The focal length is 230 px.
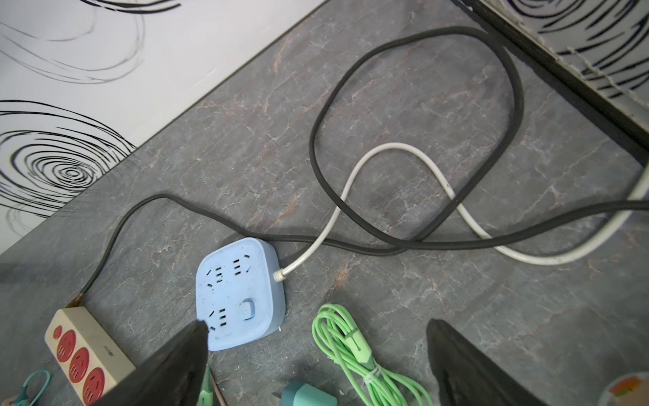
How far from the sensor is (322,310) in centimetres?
21.9

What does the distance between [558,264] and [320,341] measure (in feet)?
0.68

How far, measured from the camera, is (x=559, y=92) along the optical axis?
208mm

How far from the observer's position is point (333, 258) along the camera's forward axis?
244mm

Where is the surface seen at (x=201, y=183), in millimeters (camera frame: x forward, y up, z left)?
(354, 26, 180)

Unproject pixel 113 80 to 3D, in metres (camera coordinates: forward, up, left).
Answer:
(0.387, 0.194, 0.347)

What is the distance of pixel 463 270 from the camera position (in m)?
0.20

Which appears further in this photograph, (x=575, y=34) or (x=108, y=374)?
(x=108, y=374)

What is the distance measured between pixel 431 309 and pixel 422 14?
32.4 cm

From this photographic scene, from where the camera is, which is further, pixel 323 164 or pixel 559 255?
pixel 323 164

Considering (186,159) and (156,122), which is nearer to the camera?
(186,159)

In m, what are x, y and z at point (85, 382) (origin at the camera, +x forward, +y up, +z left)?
(0.286, -0.212, 0.292)

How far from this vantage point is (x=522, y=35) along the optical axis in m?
0.28

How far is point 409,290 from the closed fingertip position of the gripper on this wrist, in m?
0.14

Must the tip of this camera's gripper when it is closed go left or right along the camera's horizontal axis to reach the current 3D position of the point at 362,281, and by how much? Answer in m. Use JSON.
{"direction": "right", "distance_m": 0.044}

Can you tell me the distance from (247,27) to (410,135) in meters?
0.34

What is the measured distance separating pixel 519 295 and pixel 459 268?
4.3cm

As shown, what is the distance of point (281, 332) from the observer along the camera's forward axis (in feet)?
0.80

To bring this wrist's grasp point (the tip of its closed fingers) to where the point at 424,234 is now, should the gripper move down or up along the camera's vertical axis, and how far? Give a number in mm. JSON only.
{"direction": "up", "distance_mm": 23}

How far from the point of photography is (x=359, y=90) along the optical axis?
0.961 ft

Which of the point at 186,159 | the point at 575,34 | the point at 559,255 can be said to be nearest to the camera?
the point at 559,255

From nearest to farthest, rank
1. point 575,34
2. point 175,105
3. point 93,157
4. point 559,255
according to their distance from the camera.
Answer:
point 559,255 → point 575,34 → point 175,105 → point 93,157

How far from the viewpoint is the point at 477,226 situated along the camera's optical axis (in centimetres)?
19.8

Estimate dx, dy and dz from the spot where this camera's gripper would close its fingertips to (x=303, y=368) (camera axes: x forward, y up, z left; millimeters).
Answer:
(129, -103, 14)

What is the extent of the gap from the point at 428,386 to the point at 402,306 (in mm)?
57

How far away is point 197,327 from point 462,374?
95 mm

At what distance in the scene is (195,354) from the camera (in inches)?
3.36
